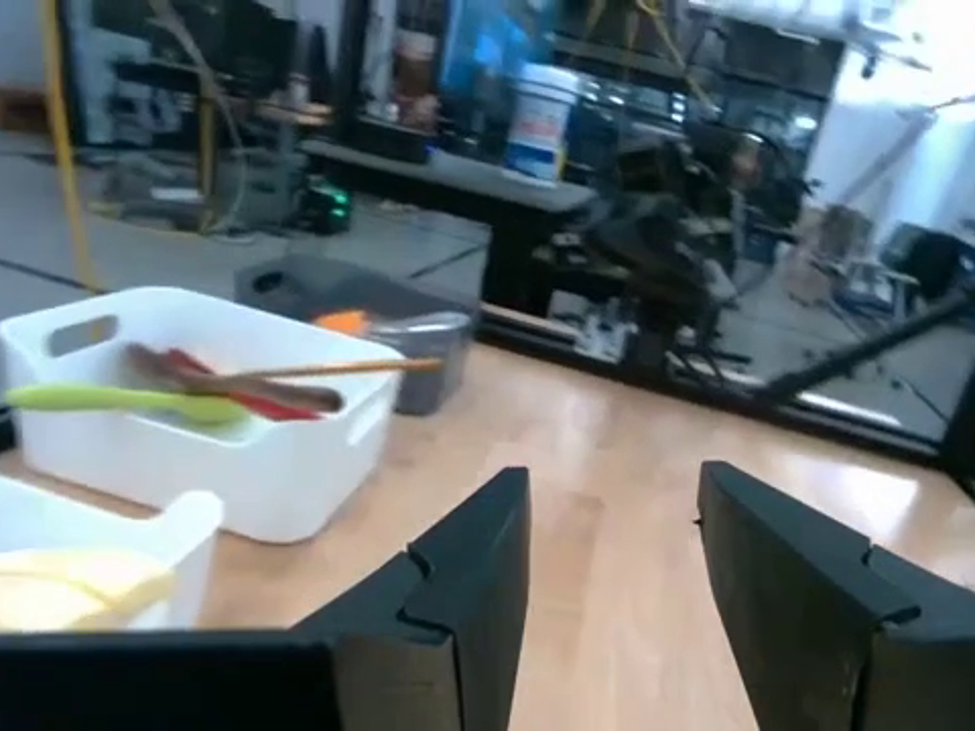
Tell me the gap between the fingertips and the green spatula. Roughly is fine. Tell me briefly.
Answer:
It's 34 cm.
